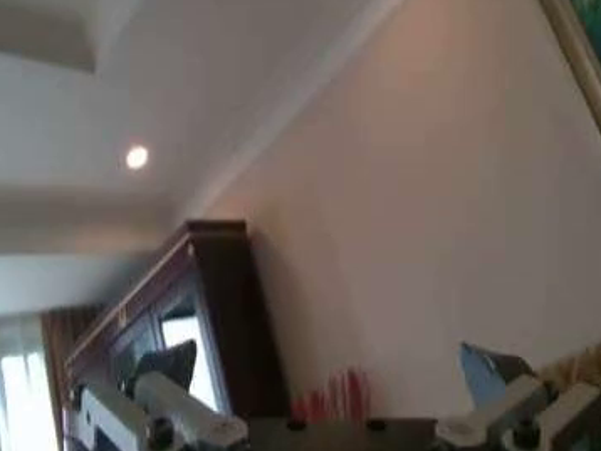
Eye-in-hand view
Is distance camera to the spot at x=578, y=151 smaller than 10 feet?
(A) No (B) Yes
(B)
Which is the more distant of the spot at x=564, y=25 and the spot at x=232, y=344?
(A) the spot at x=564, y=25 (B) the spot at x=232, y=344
(B)
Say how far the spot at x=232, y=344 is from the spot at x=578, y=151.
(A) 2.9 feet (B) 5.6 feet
(B)
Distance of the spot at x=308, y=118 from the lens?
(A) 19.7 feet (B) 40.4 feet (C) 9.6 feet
(C)
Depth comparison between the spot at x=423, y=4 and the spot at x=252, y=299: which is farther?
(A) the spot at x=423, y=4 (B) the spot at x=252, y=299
(B)
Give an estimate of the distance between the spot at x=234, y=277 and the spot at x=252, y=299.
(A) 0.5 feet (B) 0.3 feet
(A)
